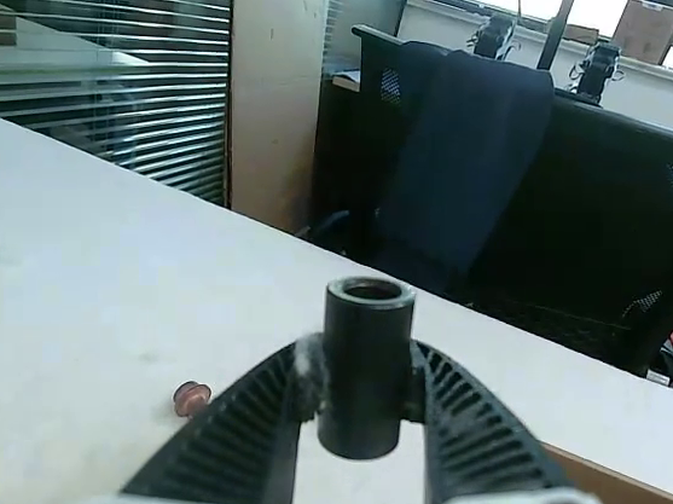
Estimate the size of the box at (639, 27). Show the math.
True size ≈ 24.5 cm
Opposite edges: (620, 20), (672, 39)
Size in the image = √((672 - 620)² + (39 - 20)²) = 55 px
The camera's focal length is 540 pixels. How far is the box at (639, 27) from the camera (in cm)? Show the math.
Distance from the camera = focal length × true size / size in the image = 540 × 24.5 / 55 = 240.5 cm
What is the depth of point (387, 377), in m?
0.12
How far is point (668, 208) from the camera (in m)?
0.62
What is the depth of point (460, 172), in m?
0.56
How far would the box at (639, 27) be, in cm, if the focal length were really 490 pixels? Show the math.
Distance from the camera = focal length × true size / size in the image = 490 × 24.5 / 55 = 218.3 cm
